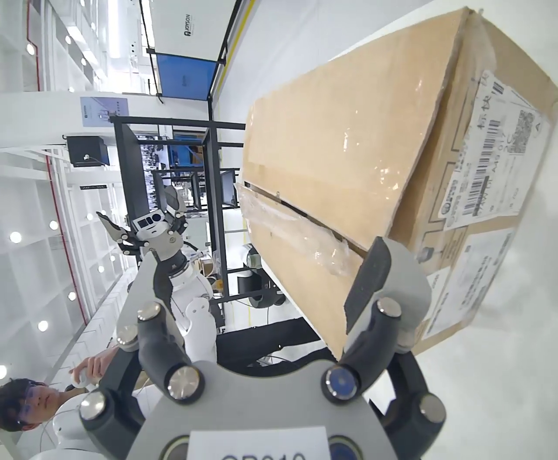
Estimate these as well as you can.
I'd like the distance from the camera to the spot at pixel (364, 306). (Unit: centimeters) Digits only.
7.7
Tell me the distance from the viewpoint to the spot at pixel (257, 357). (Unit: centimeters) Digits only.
92.9
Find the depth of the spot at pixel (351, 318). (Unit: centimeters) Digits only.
8.1
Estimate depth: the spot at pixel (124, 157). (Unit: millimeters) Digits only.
728
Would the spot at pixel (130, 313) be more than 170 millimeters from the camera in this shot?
Nope.
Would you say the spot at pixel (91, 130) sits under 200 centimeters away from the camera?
Nope.
